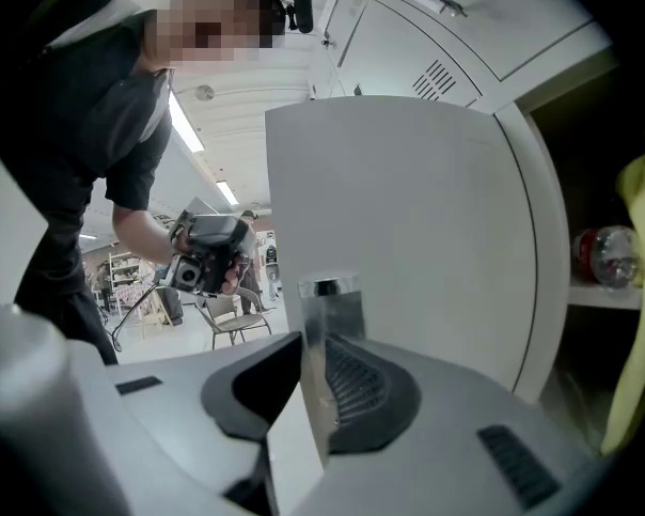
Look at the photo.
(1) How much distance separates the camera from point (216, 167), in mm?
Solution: 2614 millimetres
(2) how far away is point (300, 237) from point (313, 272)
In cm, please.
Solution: 2.8 centimetres
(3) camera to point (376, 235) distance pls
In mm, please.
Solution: 113 millimetres
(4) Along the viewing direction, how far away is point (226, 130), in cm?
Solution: 184.0 centimetres
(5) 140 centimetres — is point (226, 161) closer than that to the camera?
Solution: No
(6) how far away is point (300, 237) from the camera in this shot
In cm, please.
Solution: 11.9 centimetres
